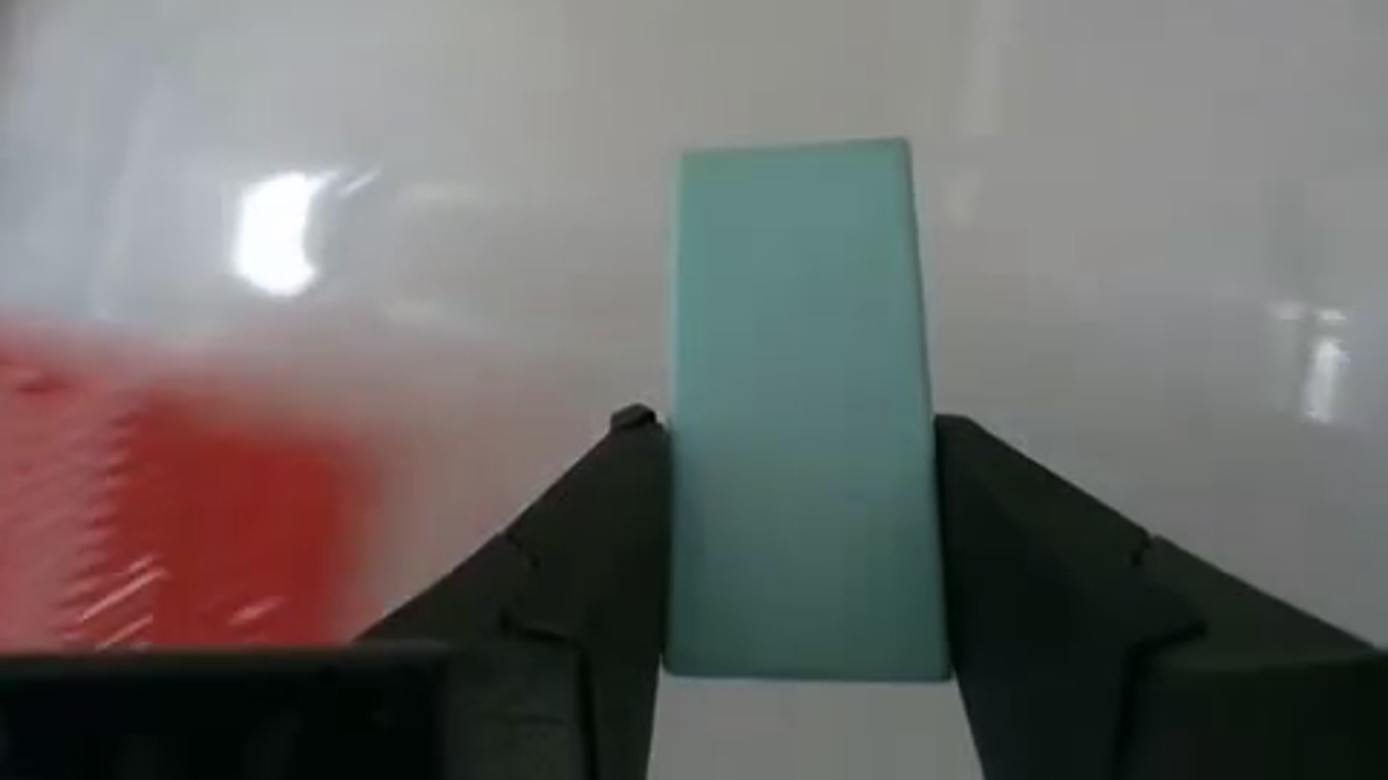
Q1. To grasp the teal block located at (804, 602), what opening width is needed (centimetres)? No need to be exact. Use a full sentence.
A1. The physical width of the teal block located at (804, 602) comes out to 3cm.

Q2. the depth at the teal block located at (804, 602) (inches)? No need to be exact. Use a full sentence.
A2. The teal block located at (804, 602) lies at roughly 3in from the camera.

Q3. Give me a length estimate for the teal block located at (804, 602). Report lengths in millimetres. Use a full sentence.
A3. The longest side of the teal block located at (804, 602) is approximately 57mm.

